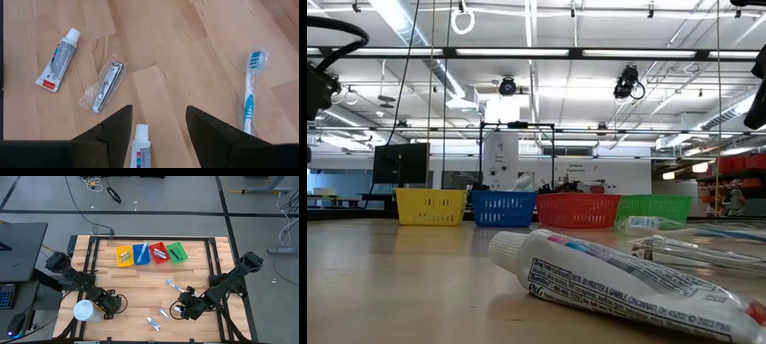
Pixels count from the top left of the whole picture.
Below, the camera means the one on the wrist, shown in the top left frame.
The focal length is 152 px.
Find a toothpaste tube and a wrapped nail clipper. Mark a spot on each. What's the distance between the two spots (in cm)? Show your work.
Toothpaste tube: pixel (58, 60), depth ≈ 22.9 cm
Wrapped nail clipper: pixel (105, 84), depth ≈ 21.9 cm
Gap in the image plane ≈ 8.3 cm
Depth gap = 22.9 − 21.9 = 1.0 cm
Straight-line distance = √(gap in the image plane² + depth gap²) = √(8.3² + 1.0²) = 8.4 cm
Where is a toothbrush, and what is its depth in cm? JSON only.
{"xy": [251, 88], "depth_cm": 20.6}
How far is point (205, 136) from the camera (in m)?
0.078
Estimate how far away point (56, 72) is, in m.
0.228
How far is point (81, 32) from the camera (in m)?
0.260
